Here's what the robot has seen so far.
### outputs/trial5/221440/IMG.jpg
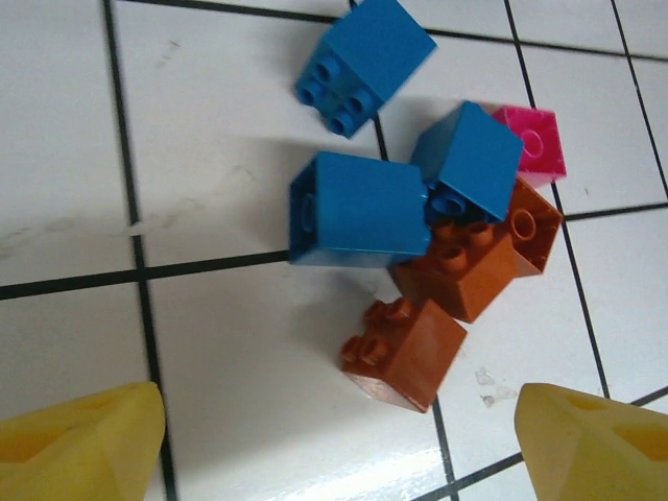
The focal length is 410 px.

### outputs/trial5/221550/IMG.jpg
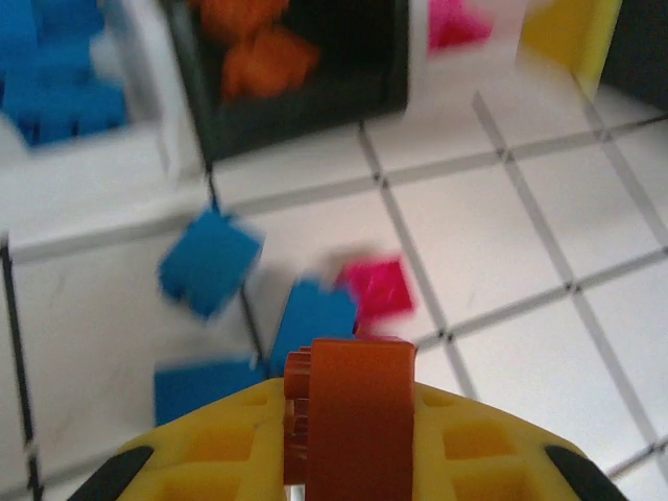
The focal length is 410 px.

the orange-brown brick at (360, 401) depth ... 6.3 cm
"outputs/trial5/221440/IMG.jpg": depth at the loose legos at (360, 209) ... 13.2 cm
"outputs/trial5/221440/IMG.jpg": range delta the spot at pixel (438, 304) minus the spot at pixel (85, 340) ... 2.9 cm
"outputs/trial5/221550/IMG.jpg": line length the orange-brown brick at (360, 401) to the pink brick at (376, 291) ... 14.4 cm
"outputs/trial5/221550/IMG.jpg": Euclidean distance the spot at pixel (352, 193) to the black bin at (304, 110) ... 6.0 cm
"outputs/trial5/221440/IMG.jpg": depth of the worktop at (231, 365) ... 13.8 cm
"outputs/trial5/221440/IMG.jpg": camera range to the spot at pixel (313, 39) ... 17.3 cm
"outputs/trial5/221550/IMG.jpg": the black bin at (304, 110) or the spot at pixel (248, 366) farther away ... The black bin at (304, 110)
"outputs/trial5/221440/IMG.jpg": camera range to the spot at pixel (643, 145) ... 25.3 cm
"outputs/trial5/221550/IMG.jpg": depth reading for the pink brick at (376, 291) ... 20.6 cm
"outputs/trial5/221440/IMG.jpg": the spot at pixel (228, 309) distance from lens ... 14.1 cm
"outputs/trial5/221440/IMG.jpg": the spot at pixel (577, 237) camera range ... 21.5 cm
